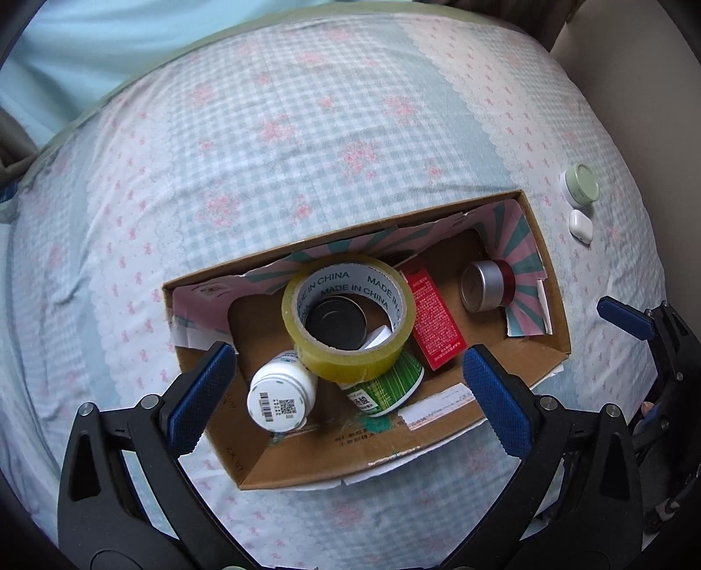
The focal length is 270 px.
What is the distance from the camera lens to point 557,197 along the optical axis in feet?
1.053

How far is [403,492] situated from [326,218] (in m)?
0.335

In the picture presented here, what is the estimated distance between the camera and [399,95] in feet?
1.050

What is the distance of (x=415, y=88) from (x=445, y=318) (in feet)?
1.060

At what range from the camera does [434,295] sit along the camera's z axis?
24.0 centimetres

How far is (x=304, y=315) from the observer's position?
215 mm

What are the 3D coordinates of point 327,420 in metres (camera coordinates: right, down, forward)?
(-0.025, 0.157, 0.247)

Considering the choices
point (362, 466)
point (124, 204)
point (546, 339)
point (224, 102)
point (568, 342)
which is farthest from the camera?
point (224, 102)

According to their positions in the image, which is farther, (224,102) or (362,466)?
(224,102)

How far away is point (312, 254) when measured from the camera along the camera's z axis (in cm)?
20.1

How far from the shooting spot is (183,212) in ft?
0.890

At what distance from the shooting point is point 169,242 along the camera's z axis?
0.265m

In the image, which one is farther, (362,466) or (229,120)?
(229,120)

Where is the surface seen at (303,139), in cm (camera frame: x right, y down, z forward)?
(-5.7, -15.5, 29.6)

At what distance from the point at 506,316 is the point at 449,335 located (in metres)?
0.103

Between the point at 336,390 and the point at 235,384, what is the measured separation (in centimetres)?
10.1

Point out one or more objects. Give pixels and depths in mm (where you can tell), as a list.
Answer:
- open cardboard box [543,272]: 201 mm
- white earbud case [580,225]: 300 mm
- red carton [433,316]: 237 mm
- silver-red tin [486,285]: 233 mm
- white bottle [280,394]: 153 mm
- yellow tape roll [350,350]

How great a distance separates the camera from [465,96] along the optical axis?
332 millimetres
